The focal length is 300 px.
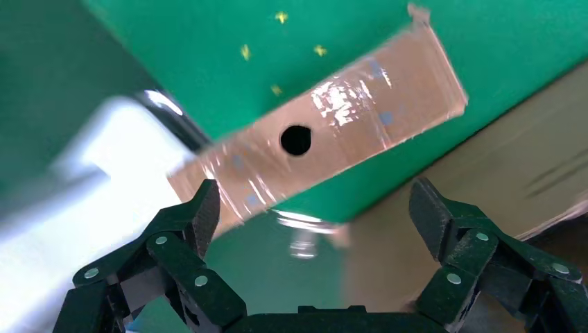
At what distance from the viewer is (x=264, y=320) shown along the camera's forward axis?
6.7 centimetres

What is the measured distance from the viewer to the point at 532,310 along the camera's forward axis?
0.298ft

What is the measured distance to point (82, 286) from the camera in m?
0.082
